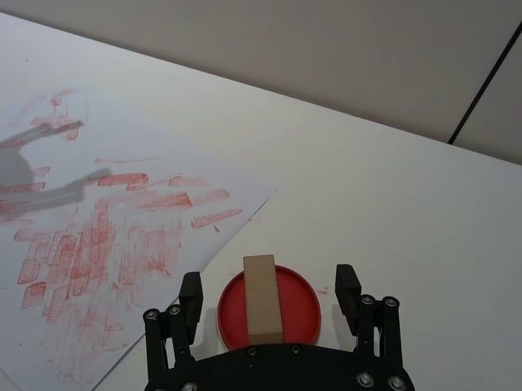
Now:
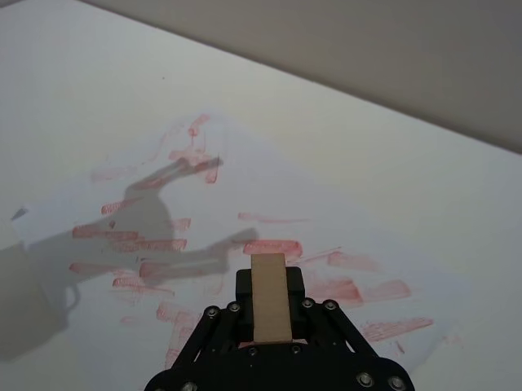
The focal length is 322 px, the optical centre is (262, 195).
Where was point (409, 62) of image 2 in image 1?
[239, 40]
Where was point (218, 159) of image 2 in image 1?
[79, 122]
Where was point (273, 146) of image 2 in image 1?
[129, 108]
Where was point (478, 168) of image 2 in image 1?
[288, 112]
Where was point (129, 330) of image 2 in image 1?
out of view
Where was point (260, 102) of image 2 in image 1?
[120, 77]
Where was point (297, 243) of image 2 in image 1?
[144, 174]
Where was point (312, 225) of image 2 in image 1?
[158, 160]
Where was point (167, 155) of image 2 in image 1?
[29, 122]
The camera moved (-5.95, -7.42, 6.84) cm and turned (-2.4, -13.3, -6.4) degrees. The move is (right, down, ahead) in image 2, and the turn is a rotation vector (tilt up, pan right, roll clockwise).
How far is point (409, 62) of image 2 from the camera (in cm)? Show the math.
In image 1: (239, 40)
Lens distortion: small
Corrected for the turn = (239, 40) rotated by (2.4, 13.3, 6.4) degrees = (333, 23)
Shift in x = 333 − 409 = -76 px
Pixels from centre = 333 − 262 = 71 px
Depth = (focal length × move right − pixels from centre × move ahead) ÷ shift = (322 × (-5.95) − 71 × 6.84) ÷ (-76) = (-1915.9 − 485.64) ÷ (-76) = -2401.54 ÷ (-76) = 31.6 cm
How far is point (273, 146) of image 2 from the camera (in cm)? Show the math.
In image 1: (129, 108)
Lens distortion: small
Corrected for the turn = (129, 108) rotated by (2.4, 13.3, 6.4) degrees = (219, 90)
Shift in y = 90 − 146 = -56 px
Pixels from centre = 90 − 195 = -105 px
Depth = (focal length × move down − pixels from centre × move ahead) ÷ shift = (322 × (-7.42) − (-105) × 6.84) ÷ (-56) = (-2389.24 − (-718.2)) ÷ (-56) = -1671.04 ÷ (-56) = 29.8 cm
